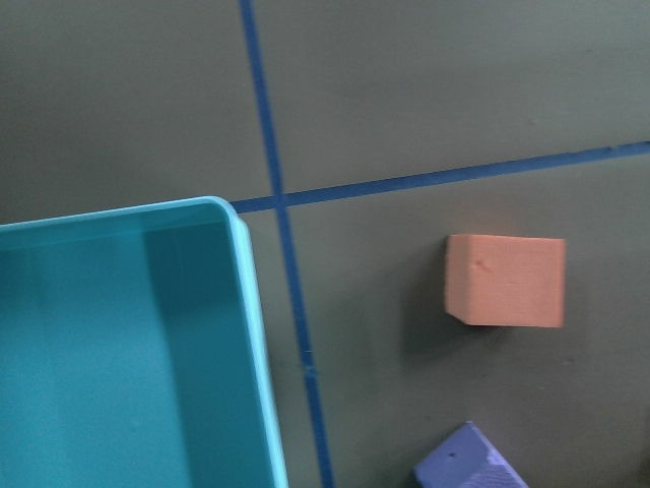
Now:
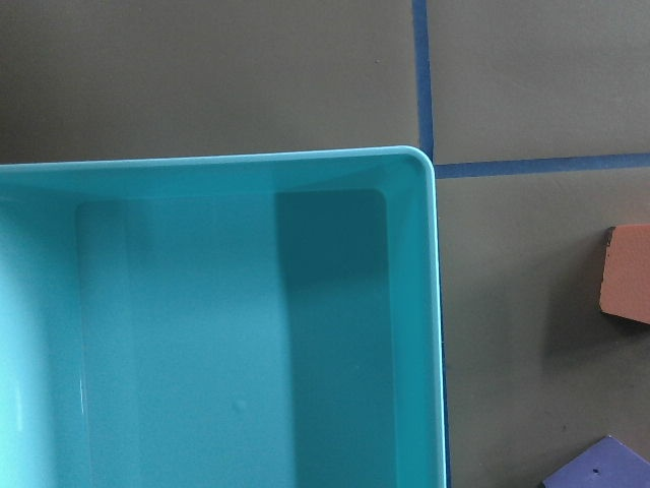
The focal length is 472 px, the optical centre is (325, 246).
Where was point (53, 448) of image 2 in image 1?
out of view
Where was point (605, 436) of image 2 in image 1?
[465, 422]
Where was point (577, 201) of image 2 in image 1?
[416, 215]
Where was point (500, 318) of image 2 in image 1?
[359, 326]
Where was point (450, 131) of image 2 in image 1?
[297, 163]
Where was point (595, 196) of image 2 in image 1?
[432, 209]
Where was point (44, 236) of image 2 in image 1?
out of view
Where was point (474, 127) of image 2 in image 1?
[318, 158]
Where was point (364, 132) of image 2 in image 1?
[219, 171]
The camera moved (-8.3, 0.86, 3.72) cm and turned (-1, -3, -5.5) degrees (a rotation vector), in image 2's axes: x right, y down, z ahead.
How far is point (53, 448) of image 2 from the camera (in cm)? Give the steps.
Same point in image 1: out of view, so can't triangulate
Depth by eye ~ 31.0 cm
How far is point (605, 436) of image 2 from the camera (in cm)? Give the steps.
Same point in image 1: (465, 422)
Lens distortion: small
With the camera's turn undone = (465, 422) rotated by (1, 3, 5.5) degrees = (474, 429)
Shift in x = 474 - 605 = -131 px
Pixels from centre = 474 - 325 = 149 px
Depth = (focal length * move right - pixels from centre * move ahead) / shift = (472 * (-8.3) - 149 * 3.72) / (-131) = (-3917.6 - 554.28) / (-131) = -4471.88 / (-131) = 34.1 cm
